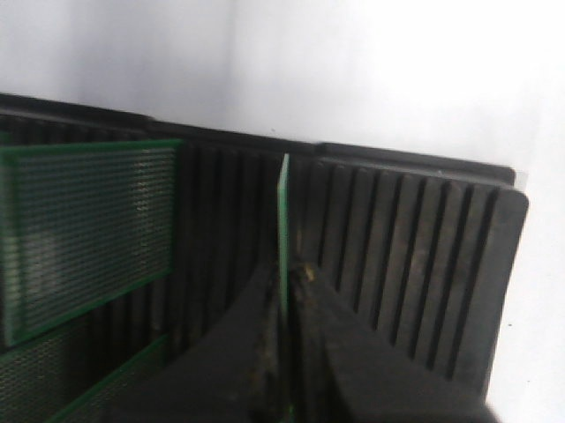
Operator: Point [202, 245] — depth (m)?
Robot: 0.193
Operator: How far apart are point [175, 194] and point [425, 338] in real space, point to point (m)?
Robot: 0.127
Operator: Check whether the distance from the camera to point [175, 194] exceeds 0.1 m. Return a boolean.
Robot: true
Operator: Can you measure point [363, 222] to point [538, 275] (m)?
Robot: 0.098
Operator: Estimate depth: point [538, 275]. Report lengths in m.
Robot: 0.212
